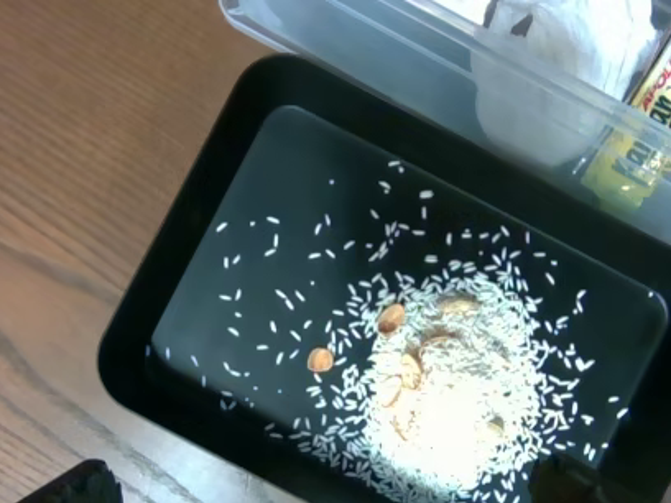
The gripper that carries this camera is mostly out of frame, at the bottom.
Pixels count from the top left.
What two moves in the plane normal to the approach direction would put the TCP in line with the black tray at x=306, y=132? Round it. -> In its own frame, the gripper should go toward the black tray at x=306, y=132 by 0 inches to the left and 1 inch up.
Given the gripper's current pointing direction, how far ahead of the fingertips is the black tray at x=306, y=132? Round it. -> The forward offset of the black tray at x=306, y=132 from the gripper's fingertips along the gripper's axis is 9 inches.
